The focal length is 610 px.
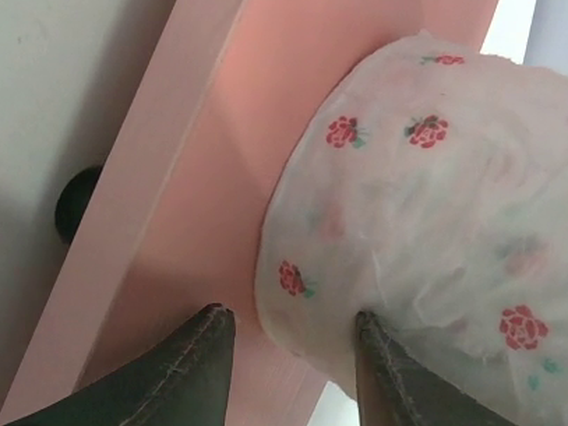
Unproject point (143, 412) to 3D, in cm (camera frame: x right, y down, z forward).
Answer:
(-1.9, 2.7, 8.1)

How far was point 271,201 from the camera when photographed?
0.159 meters

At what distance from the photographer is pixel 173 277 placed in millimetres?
135

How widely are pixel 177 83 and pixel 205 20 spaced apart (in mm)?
13

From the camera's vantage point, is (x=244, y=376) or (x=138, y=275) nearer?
(x=138, y=275)

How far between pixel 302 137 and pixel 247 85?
3.2cm

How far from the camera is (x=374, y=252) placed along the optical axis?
13.8 cm

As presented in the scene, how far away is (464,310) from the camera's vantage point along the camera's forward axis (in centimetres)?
12.5

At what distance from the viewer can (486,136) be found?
13.5 cm

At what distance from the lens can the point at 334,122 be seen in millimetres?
156

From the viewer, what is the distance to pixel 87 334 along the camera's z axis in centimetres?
12.2

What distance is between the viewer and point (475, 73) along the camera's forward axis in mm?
151

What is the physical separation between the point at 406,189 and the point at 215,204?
44 millimetres

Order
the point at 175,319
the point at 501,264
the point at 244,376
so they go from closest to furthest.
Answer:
the point at 501,264
the point at 175,319
the point at 244,376

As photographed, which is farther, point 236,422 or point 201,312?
point 236,422

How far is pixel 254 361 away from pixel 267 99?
9.2 cm

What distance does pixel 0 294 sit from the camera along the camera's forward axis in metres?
0.131

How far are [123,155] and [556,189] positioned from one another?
0.088 meters

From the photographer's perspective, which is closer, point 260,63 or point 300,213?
point 260,63

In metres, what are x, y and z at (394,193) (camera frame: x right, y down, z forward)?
(0.026, -0.004, 0.139)

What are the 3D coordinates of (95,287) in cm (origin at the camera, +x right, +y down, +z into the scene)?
(-3.8, 1.5, 12.2)

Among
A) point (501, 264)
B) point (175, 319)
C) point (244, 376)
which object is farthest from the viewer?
point (244, 376)

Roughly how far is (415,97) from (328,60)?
2.4 cm
